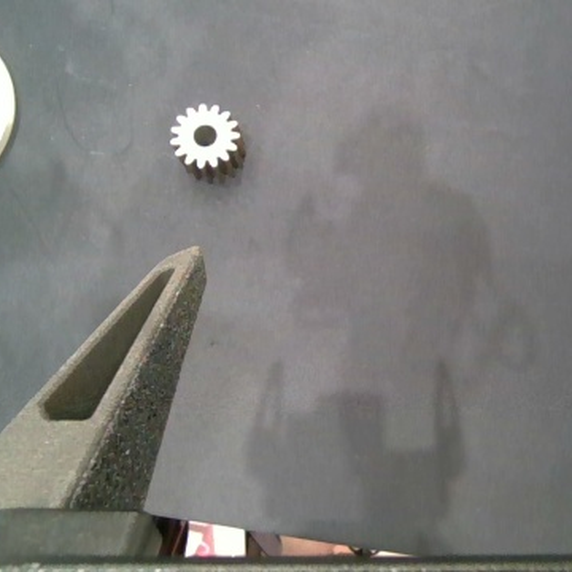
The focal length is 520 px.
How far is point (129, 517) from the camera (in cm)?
6.3
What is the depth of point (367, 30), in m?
0.36
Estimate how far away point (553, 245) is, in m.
0.34
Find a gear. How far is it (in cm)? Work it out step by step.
Location: (208, 145)
Edges: (186, 114), (232, 170)
Apparent span = sqrt((232 - 186)**2 + (170 - 114)**2) = 72 px
Actual span ~ 4.4 cm
Distance from the camera = focal length * actual span / apparent span = 520 * 4.4 / 72 = 31.8 cm
